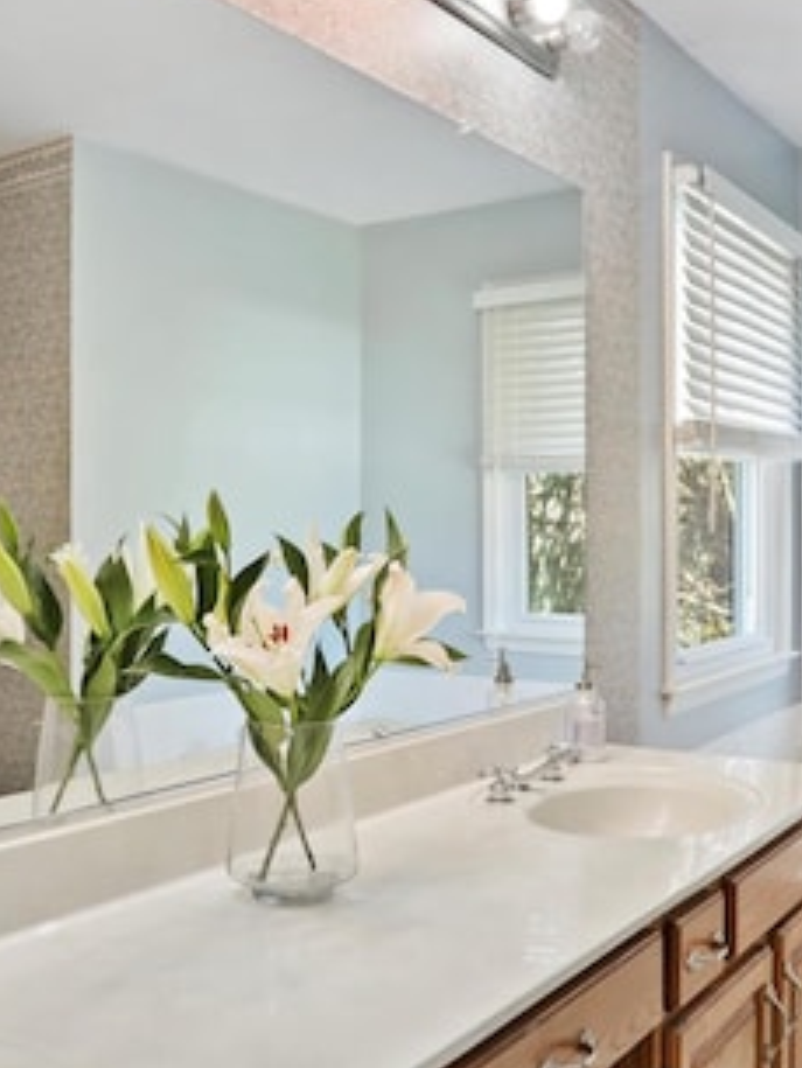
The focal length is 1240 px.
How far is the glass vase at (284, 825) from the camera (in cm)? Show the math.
Opposite edges: (297, 726), (297, 904)
True size ~ 21.2 cm
Size in the image = 904 - 726 = 178 px
Distance from the camera = focal length * true size / size in the image = 1240 * 21.2 / 178 = 147.7 cm
